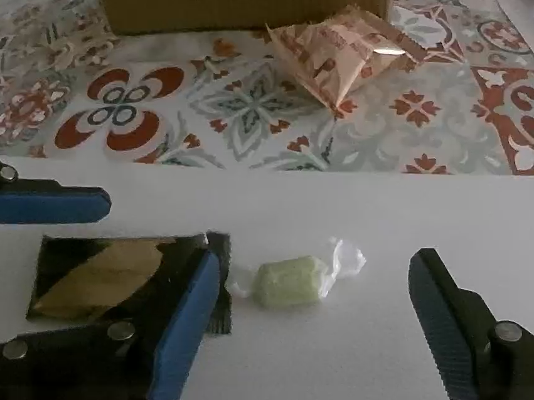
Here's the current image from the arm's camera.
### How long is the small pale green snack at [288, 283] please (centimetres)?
2.5 centimetres.

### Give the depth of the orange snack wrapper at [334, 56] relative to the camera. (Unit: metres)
0.201 metres.

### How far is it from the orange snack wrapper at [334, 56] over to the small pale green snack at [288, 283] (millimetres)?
121 millimetres.

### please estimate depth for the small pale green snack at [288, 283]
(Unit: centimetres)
13.0 centimetres.

